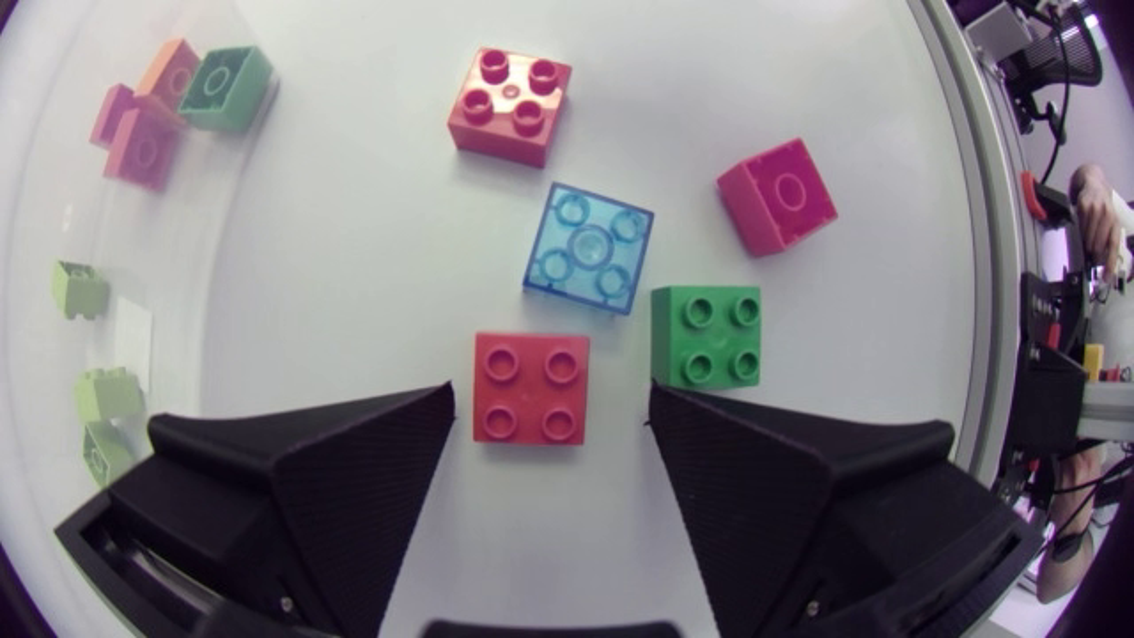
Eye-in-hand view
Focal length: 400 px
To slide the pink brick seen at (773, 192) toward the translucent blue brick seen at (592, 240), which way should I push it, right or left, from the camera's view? left
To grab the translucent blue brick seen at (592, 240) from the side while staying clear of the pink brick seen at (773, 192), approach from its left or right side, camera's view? left
